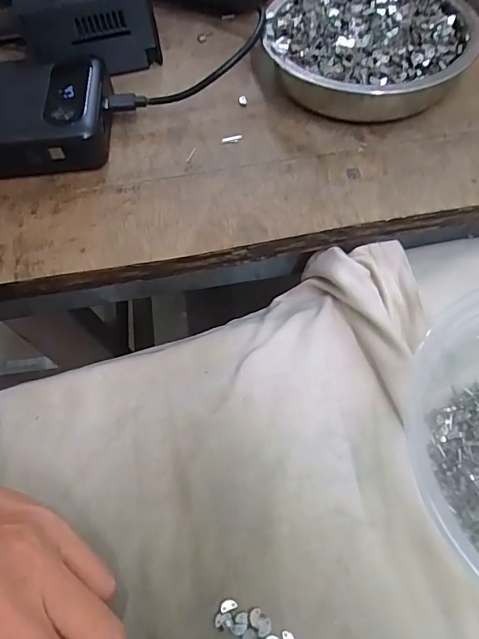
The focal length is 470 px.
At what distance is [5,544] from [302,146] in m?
0.23

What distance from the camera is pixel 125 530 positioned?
0.20m

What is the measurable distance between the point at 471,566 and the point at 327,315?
0.419 feet

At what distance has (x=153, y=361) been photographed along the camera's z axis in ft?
0.80

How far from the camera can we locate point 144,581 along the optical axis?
188 mm

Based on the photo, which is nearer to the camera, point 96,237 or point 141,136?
point 96,237

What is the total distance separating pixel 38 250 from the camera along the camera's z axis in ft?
0.79

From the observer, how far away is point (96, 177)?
0.858 feet

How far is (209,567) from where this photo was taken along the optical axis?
188mm

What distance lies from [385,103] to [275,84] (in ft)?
0.22

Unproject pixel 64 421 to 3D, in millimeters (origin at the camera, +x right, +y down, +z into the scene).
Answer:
(-82, 48, 224)

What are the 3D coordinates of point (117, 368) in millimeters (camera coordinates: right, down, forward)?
(-63, 25, 246)

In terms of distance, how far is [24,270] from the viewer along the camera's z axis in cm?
23.4

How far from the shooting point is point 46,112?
25.1 centimetres

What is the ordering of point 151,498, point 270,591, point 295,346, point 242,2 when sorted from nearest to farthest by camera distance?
point 270,591 → point 151,498 → point 295,346 → point 242,2

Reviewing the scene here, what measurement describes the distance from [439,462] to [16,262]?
0.718 ft

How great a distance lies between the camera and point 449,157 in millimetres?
254

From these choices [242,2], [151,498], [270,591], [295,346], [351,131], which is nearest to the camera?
[270,591]

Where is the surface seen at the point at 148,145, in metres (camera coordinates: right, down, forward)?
(-0.051, -0.099, 0.273)

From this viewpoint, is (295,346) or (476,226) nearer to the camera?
(295,346)

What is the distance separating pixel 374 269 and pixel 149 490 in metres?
0.15

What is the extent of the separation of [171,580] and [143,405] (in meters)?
0.08
